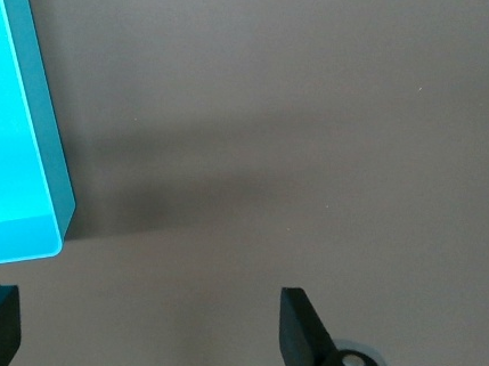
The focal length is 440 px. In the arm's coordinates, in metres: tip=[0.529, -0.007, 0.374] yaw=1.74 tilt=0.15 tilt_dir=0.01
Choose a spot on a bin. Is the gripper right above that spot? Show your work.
Bin: at (41, 96)
Where the gripper would land: (179, 107)
Error right in the picture ~ -0.151 m
Error up in the picture ~ 0.023 m
Picture right, in the arm's axes = (cos(yaw), sin(yaw)) = (cos(1.74), sin(1.74)) = (-0.168, 0.986)
Picture up, in the arm's axes = (-sin(yaw), cos(yaw)) = (-0.986, -0.168)
Move = error right * picture right + error up * picture up = -0.151 * (-0.168, 0.986) + 0.023 * (-0.986, -0.168) = (0.003, -0.153) m
New position = tip + move = (0.529, -0.007) + (0.003, -0.153) = (0.532, -0.160) m
Length of the move = sqrt(0.003**2 + (-0.153)**2) = 0.153 m
Lined up (within 0.02 m)? 0.153 >= 0.02, so no
